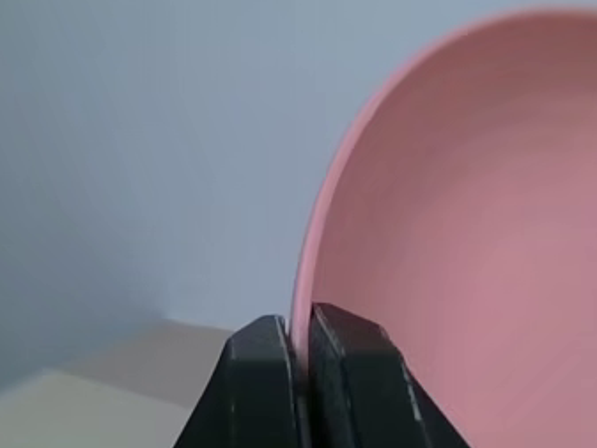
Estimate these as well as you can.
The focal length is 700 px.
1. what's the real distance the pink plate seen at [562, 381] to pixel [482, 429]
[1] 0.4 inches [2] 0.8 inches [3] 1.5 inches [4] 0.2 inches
2
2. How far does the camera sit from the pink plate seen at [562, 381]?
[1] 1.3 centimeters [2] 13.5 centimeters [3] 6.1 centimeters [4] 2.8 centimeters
2
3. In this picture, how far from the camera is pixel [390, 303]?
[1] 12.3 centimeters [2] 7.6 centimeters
1
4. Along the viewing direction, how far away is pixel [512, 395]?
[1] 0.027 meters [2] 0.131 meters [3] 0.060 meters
2
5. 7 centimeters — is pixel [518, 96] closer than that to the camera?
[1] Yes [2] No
2
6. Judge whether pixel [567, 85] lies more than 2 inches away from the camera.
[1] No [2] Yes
2
